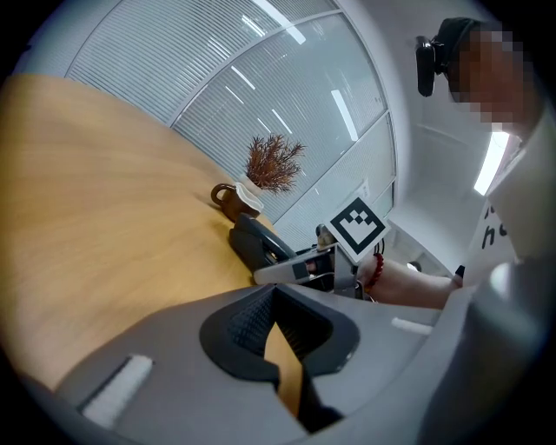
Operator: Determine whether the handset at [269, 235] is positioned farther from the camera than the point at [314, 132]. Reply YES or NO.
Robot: NO
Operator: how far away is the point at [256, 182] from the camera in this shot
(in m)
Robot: Roughly 0.425 m from the viewpoint.
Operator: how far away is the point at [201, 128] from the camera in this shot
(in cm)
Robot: Somewhere near 59.6 cm.
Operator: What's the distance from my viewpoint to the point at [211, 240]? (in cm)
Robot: About 18.7 cm.
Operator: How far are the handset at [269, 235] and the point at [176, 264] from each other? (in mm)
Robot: Around 133 mm, point to point.
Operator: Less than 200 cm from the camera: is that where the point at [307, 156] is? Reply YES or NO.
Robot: YES
